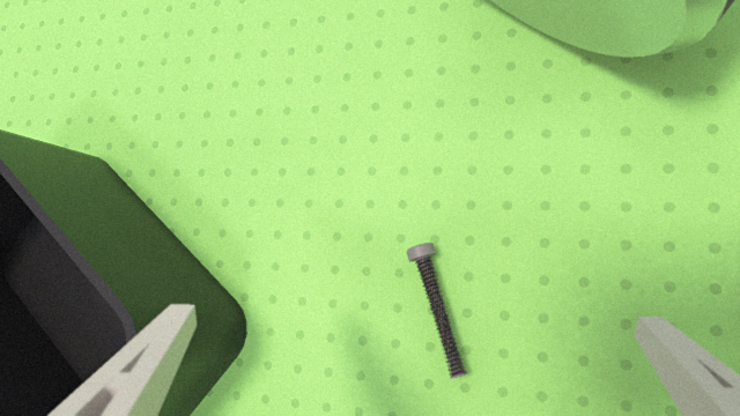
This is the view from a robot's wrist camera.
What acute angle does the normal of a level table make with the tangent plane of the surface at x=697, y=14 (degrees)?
4
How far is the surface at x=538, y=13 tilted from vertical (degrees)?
0
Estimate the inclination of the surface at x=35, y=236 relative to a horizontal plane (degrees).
0
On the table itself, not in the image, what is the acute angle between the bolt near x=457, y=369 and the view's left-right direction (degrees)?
73
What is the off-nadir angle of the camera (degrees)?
20
